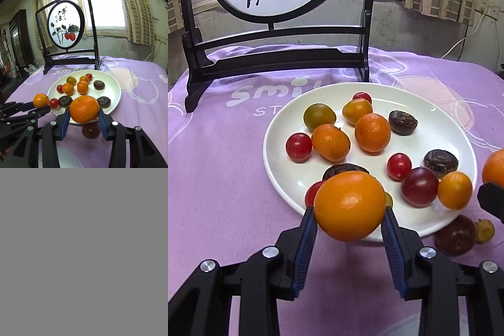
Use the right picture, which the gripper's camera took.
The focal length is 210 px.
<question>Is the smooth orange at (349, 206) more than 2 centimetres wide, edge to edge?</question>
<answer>Yes.</answer>
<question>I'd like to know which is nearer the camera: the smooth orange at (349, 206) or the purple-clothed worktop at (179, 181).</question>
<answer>smooth orange</answer>
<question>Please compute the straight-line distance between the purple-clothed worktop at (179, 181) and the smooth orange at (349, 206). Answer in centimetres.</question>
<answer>24.5</answer>
